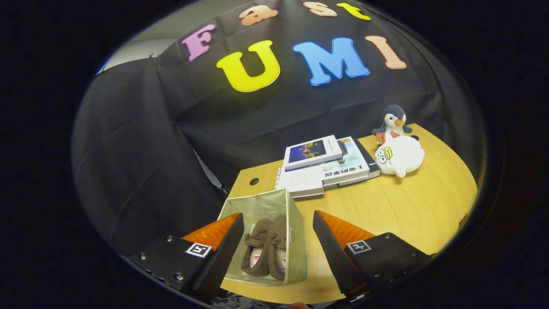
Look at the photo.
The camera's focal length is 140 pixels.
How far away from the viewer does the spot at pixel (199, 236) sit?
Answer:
The depth is 8.5 centimetres.
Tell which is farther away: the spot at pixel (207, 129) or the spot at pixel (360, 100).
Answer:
The spot at pixel (207, 129) is farther.
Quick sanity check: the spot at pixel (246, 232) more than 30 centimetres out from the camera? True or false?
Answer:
true
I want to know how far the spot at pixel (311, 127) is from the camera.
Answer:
The spot at pixel (311, 127) sits about 76.4 centimetres away.
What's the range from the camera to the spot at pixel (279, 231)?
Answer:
34.6 centimetres, roughly.
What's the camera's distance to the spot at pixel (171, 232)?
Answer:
51.8 centimetres, roughly.
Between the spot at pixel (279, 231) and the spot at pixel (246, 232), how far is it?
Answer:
Around 13.2 centimetres.
